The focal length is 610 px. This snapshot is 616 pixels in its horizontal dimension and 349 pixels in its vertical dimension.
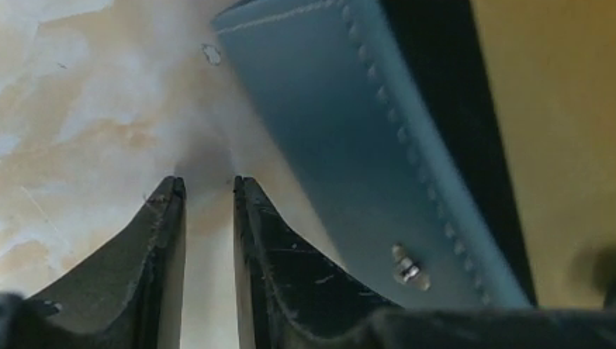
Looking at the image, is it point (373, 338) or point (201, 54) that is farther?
point (201, 54)

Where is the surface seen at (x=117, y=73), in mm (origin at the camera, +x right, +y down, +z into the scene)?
(-46, -24, 141)

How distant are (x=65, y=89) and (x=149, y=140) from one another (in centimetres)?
2.4

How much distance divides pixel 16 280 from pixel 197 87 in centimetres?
6.6

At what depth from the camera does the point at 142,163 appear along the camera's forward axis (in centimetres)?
14.7

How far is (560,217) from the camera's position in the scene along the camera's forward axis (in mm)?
92

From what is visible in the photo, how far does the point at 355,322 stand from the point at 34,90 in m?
0.101

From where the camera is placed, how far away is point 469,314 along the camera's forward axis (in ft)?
0.119

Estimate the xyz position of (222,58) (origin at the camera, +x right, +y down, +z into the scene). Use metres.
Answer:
(-0.021, -0.029, 0.147)

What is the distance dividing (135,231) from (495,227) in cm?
5.9

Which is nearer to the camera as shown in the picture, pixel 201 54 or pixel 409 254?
pixel 409 254

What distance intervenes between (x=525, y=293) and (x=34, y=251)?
0.109 m

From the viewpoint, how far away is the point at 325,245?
0.541 ft

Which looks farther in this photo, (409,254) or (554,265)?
(409,254)

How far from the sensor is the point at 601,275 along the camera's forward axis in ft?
0.311

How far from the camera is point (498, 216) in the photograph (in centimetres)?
9.5

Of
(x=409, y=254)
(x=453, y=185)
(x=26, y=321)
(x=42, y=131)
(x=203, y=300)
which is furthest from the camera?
(x=203, y=300)

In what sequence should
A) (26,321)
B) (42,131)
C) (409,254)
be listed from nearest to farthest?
(26,321) → (409,254) → (42,131)

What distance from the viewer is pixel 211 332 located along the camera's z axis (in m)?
0.162

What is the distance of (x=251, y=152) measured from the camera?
0.507 feet

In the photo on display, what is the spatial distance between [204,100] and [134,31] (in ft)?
0.079

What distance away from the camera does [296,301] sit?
81mm

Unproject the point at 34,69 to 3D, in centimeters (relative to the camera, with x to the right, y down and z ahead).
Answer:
(-6.5, -2.5, 13.5)
